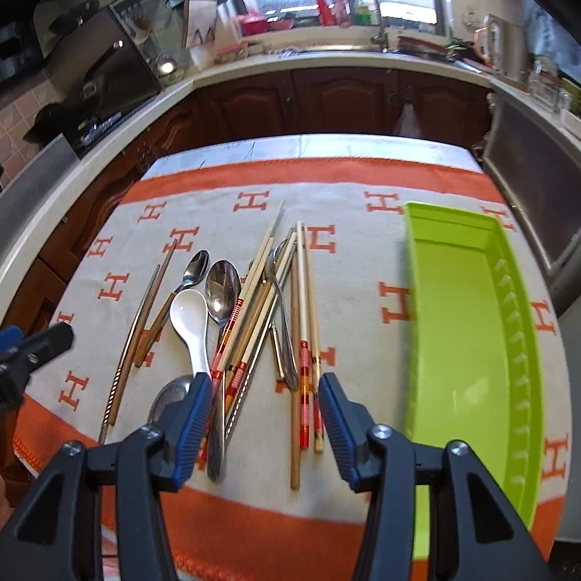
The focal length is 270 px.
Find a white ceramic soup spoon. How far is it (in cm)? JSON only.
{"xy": [190, 322], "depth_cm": 27.0}
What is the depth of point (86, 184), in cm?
43.0
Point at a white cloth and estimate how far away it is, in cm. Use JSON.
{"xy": [353, 277], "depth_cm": 25.7}
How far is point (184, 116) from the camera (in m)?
0.731
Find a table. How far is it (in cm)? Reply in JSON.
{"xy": [353, 148], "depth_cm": 39.2}
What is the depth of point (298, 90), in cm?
70.6
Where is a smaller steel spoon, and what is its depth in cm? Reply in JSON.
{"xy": [195, 268], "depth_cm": 29.7}
